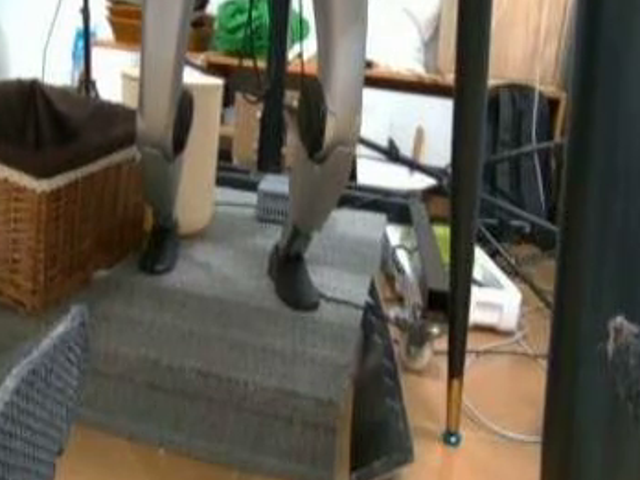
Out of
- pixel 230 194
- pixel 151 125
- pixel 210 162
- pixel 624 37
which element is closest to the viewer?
pixel 624 37

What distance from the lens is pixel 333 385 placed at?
88.1 centimetres

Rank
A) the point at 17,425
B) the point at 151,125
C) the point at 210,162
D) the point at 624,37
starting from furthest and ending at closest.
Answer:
the point at 210,162 → the point at 151,125 → the point at 624,37 → the point at 17,425

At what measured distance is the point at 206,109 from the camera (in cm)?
131.8

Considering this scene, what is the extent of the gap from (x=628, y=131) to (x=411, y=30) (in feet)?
7.278

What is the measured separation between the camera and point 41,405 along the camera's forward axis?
0.095m

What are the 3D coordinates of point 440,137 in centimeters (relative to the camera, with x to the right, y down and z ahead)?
(43.4, -27.7, 223.6)

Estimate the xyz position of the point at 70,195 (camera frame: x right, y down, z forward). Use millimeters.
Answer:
(-422, -56, 992)

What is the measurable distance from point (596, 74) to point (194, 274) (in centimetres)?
101.6

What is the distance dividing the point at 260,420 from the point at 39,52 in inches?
87.91

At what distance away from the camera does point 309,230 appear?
1080 millimetres

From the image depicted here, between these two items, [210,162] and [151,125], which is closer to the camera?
[151,125]

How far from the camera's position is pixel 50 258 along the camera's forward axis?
0.977 metres

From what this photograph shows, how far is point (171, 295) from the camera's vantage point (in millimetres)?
1093

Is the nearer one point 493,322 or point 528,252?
point 493,322

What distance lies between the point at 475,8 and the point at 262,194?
0.827 metres

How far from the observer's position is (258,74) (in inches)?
86.30

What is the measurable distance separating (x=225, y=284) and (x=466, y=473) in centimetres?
52.4

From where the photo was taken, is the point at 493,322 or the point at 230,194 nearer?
the point at 493,322

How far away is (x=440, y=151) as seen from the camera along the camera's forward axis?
224.1 centimetres

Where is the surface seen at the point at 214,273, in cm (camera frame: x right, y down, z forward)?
(-21.8, 5.1, 121.3)

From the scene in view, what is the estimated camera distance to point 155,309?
1035 millimetres

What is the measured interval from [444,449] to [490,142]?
1.350 metres
